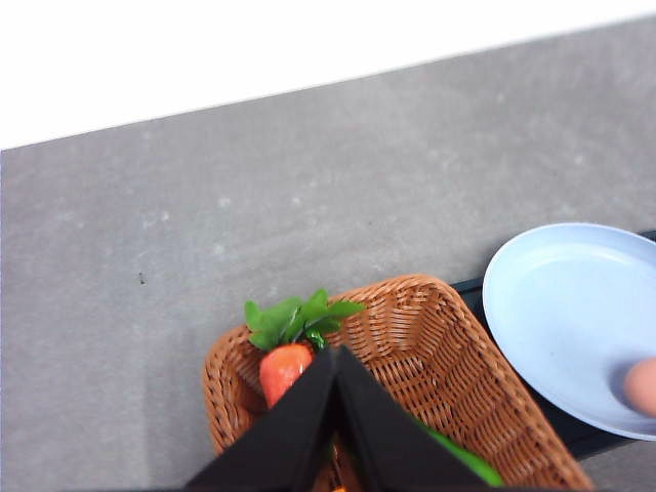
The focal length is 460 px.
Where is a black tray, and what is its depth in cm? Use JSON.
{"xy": [584, 440], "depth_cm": 34.2}
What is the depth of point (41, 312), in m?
0.438
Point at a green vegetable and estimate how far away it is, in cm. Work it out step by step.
Location: (290, 320)
Edges: (250, 330), (355, 313)
Size in the image = √((355 - 250)² + (330 - 313)²) = 106 px
Actual size ≈ 7.8 cm
Depth = focal length · actual size / size in the image = 460 · 7.8 / 106 = 33.8 cm
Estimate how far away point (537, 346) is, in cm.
39.0
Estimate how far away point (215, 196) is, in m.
0.539
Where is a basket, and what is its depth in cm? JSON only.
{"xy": [420, 340], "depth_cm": 37.9}
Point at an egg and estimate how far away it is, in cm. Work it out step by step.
Location: (641, 376)
Edges: (640, 362), (640, 411)
Size in the image = 411 - 362 = 49 px
Actual size ≈ 3.7 cm
Depth = focal length · actual size / size in the image = 460 · 3.7 / 49 = 34.7 cm
